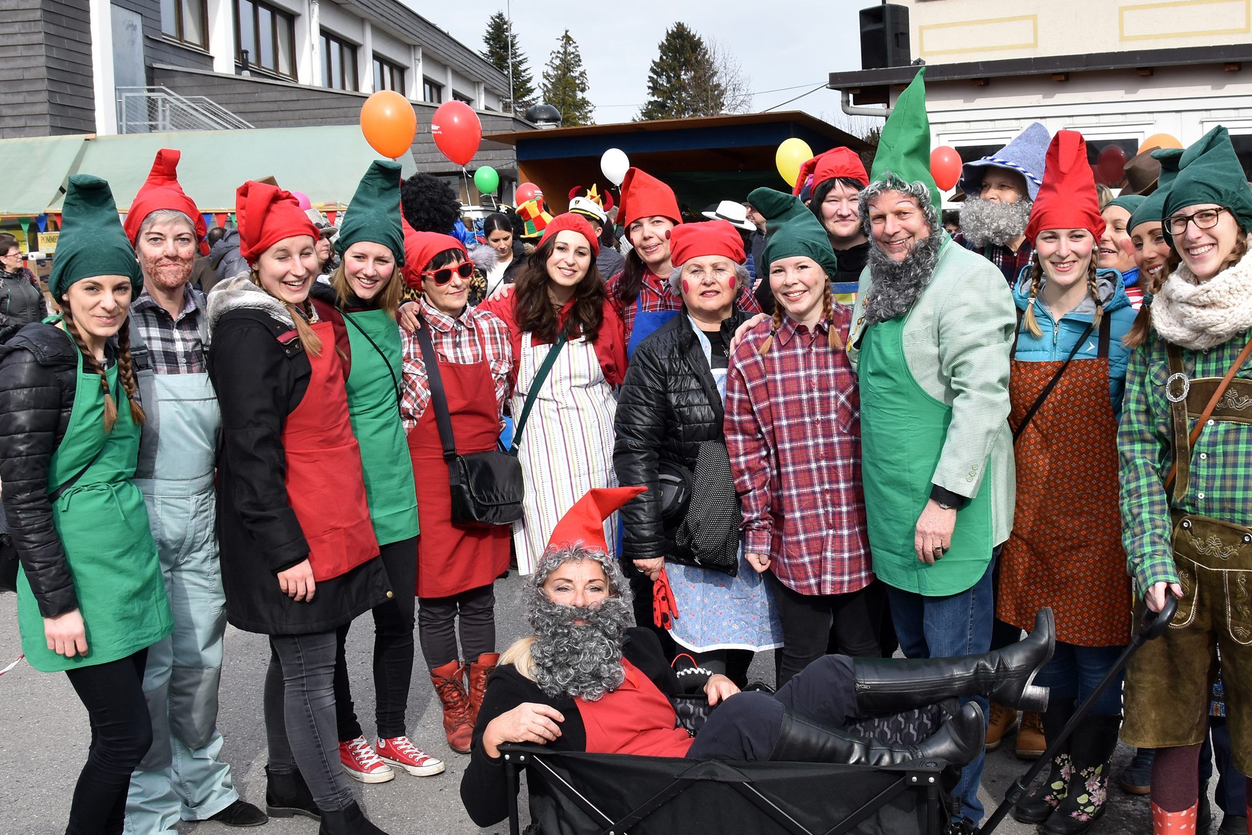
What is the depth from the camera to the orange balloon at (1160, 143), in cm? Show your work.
Opposite edges: (1138, 151), (1183, 145)
Actual span parallel to the image plane ≈ 30.3 cm
Apparent span = √((1183 − 1138)² + (151 − 145)²) = 45 px
Focal length ≈ 1090 px
Distance from the camera = focal length × actual span / apparent span = 1090 × 30.3 / 45 = 733.9 cm
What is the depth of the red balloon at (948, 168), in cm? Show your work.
Opposite edges: (946, 145), (946, 191)
Actual span parallel to the image plane ≈ 39.1 cm
Apparent span = 191 − 145 = 46 px
Distance from the camera = focal length × actual span / apparent span = 1090 × 39.1 / 46 = 926.5 cm
